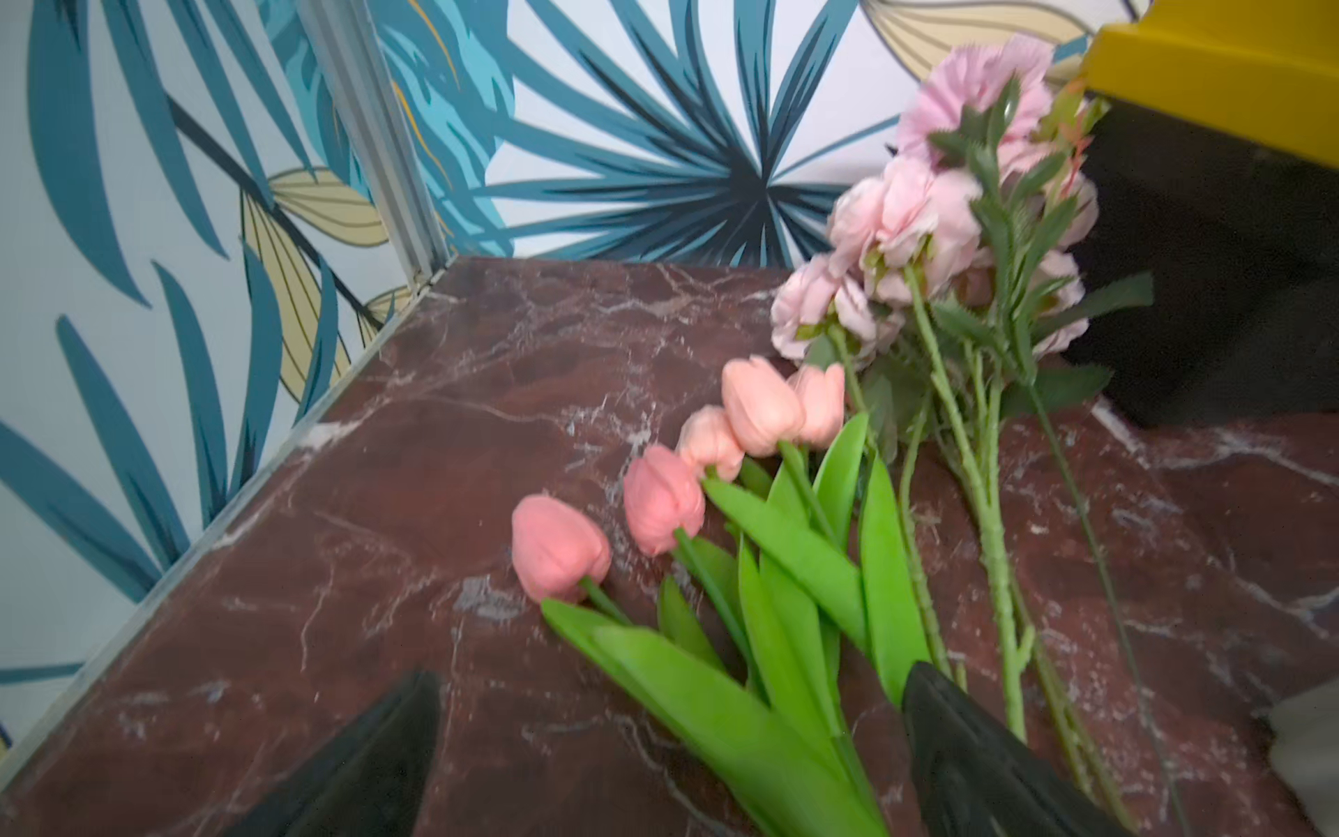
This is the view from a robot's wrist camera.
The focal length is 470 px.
For the stray tulip at pixel x=662, y=492, the width is three centimetres.
In this image, the depth of the stray tulip at pixel x=662, y=492 is roughly twenty centimetres.
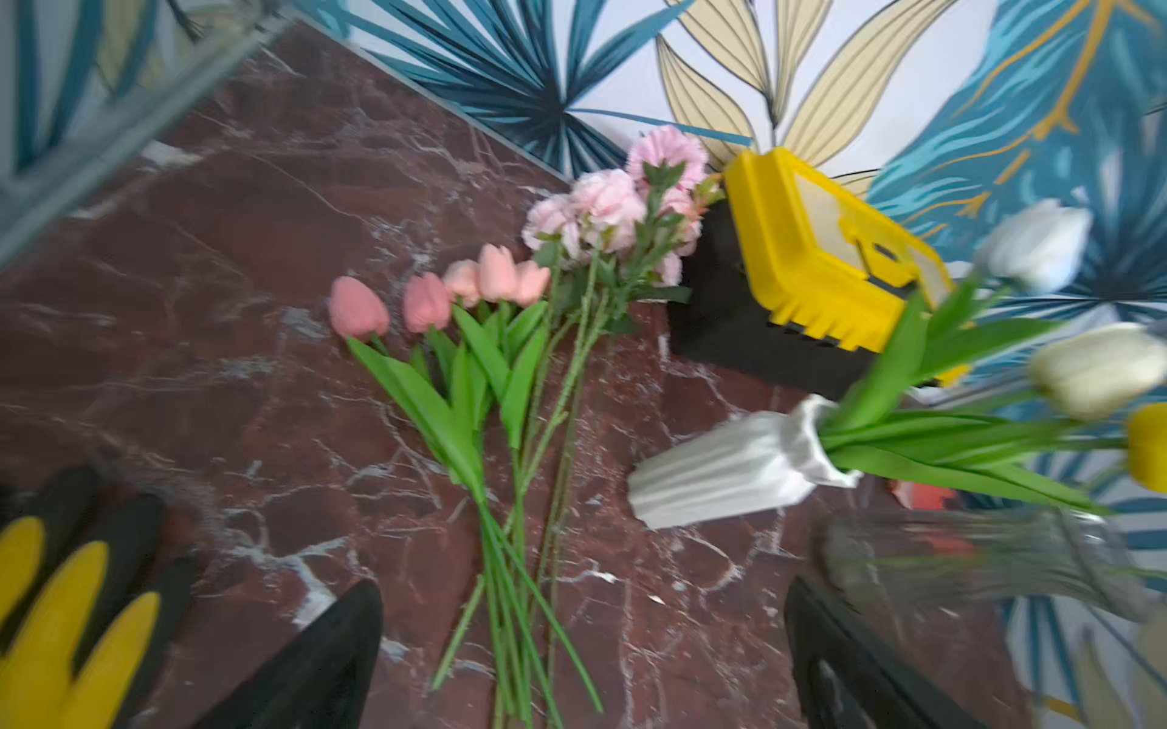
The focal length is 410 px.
In this image, the depth of the stray tulip at pixel x=427, y=297 is roughly thirty-two centimetres.
